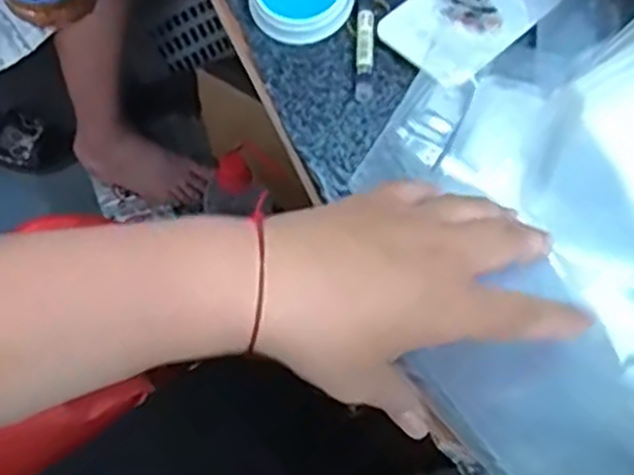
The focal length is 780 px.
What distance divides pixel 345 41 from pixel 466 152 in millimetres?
106

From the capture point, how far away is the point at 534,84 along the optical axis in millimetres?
459

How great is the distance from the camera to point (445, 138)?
456mm

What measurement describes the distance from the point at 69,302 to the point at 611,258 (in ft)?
0.899

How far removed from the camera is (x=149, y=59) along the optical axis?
118.4 cm

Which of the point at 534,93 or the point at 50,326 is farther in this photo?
the point at 534,93

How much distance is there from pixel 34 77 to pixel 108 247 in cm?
102.6

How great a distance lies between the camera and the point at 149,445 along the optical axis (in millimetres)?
578

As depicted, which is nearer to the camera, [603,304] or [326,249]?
[326,249]

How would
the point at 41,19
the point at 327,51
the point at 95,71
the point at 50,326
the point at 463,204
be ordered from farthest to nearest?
the point at 95,71 > the point at 41,19 > the point at 327,51 > the point at 463,204 > the point at 50,326

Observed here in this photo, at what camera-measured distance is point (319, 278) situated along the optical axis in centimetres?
33.1

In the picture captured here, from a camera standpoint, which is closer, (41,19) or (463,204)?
(463,204)

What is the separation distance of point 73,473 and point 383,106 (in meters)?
0.341

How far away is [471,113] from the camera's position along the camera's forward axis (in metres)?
0.452

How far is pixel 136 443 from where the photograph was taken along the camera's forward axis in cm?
57.4

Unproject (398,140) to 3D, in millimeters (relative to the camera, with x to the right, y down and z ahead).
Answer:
(46, -55, 456)

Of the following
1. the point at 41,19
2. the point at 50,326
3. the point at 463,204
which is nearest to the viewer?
the point at 50,326

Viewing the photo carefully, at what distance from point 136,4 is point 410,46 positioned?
25.29 inches

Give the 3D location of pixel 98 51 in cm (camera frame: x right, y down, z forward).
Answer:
(-29.2, -24.8, 104.3)

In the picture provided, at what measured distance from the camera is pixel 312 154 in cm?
45.1

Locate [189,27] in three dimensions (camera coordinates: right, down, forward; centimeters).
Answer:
(-19.2, -31.4, 118.3)

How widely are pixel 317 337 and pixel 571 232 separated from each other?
6.84 inches

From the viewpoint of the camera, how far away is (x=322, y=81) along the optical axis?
1.556ft
